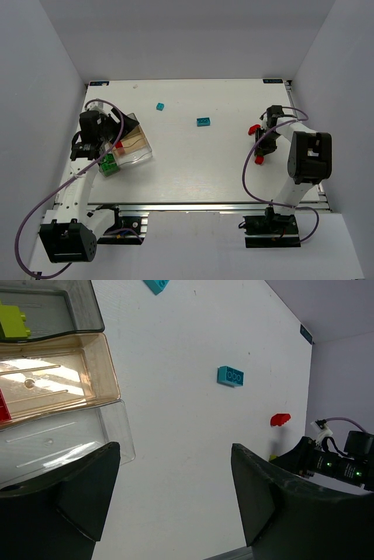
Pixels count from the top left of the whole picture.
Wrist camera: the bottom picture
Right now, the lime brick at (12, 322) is 217 mm from the gripper tips.
